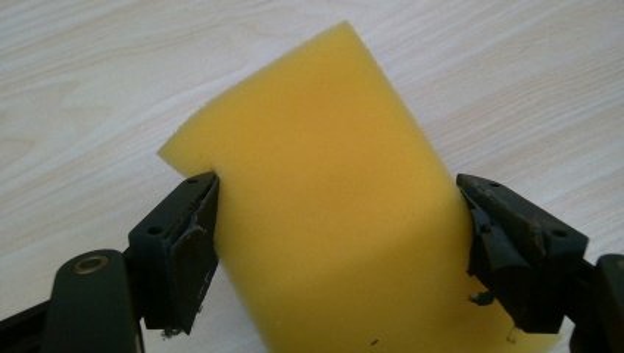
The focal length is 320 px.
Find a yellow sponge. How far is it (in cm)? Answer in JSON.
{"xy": [343, 221], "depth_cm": 9.1}
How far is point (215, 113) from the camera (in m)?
0.11
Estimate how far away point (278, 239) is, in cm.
9.2
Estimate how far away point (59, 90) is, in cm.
16.7
